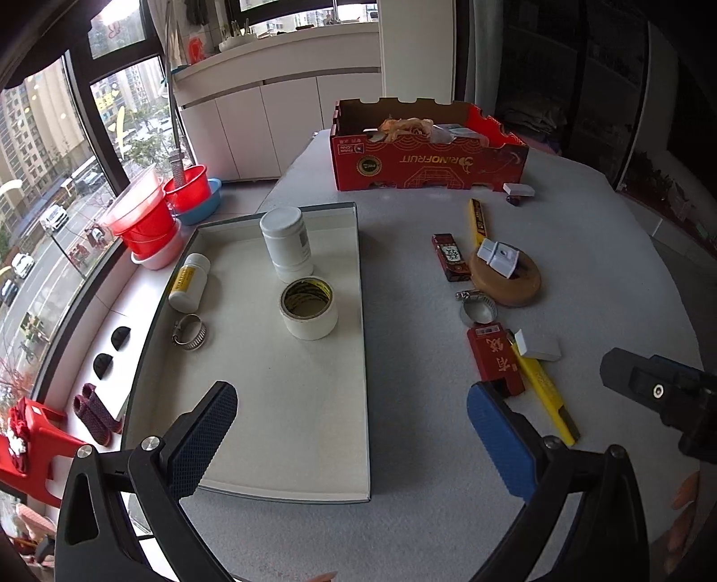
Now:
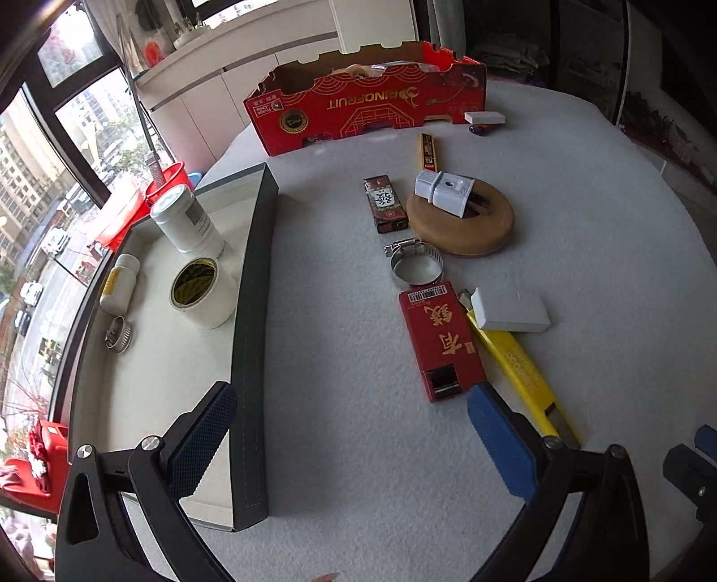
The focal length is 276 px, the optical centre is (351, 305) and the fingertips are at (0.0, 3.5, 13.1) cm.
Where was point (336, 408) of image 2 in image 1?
[424, 409]
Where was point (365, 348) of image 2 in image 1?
[445, 365]
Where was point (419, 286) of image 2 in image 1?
[482, 324]
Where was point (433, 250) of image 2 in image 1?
[489, 299]
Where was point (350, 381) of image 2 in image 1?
[435, 389]
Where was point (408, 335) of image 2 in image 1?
[473, 357]
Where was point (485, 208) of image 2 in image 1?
[524, 273]
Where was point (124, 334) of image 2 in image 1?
[200, 333]
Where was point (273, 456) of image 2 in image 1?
[377, 446]
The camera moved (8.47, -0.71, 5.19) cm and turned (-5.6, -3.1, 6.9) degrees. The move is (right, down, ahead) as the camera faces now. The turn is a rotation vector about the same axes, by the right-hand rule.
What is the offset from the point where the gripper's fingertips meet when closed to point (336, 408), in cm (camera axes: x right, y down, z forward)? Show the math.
Match in image 1: (424, 409)
Lens distortion: too large to triangulate
Estimated depth ≈ 14.7 cm
Right of the camera ≈ -0.9 cm
Down from the camera ≈ 5.8 cm
Offset = (right, down, depth) - fingertips = (-0.9, 5.8, 14.7) - (0.0, 3.5, 13.1) = (-0.9, 2.3, 1.6) cm
Between the fingers? no
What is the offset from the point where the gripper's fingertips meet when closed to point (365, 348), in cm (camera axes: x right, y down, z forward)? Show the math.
Match in image 1: (445, 365)
Lens distortion: too large to triangulate
Estimated depth ≈ 16.1 cm
Right of the camera = (x - centre x) × depth / focal length = (365 - 351) × 16.1 / 276 = 0.8 cm
Down from the camera = (y - centre y) × depth / focal length = (348 - 305) × 16.1 / 276 = 2.5 cm
Offset = (right, down, depth) - fingertips = (0.8, 2.5, 16.1) - (0.0, 3.5, 13.1) = (0.8, -1.0, 3.0) cm
Between the fingers? no
